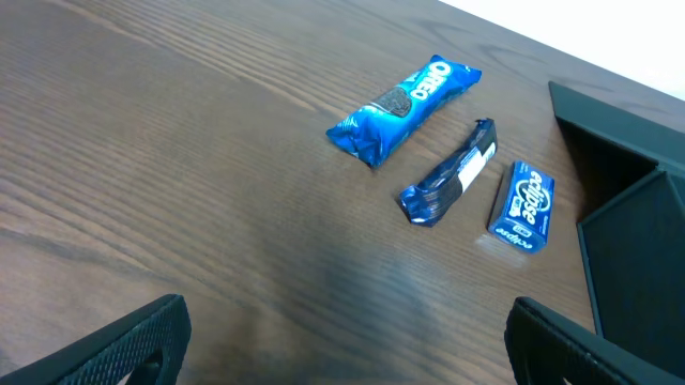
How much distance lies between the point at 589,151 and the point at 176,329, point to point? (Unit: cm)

43.8 cm

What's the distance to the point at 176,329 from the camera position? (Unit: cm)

9.1 cm

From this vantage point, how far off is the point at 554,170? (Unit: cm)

34.6 cm

